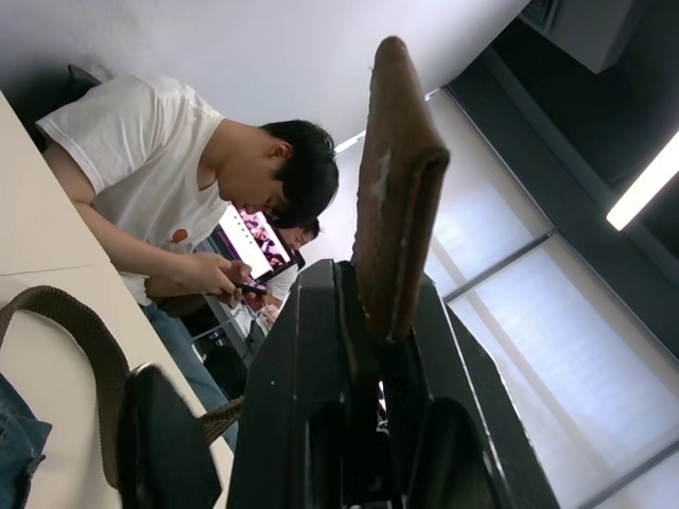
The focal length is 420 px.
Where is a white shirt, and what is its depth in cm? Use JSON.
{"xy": [138, 133], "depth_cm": 76.4}
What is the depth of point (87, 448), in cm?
34.3
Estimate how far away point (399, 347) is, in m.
0.064
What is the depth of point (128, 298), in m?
0.578
